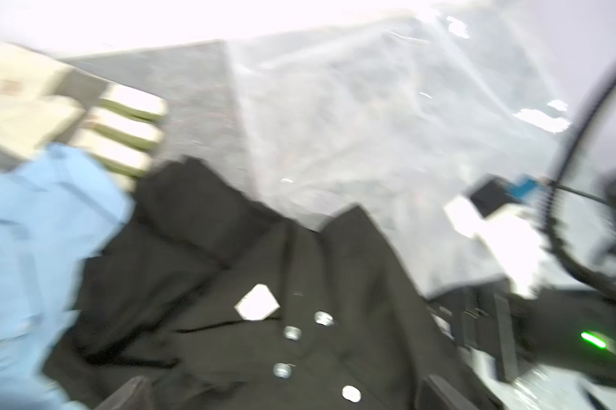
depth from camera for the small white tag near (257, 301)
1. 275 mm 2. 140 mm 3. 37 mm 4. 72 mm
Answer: 1.
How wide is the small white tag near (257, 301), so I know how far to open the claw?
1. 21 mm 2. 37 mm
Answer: 2.
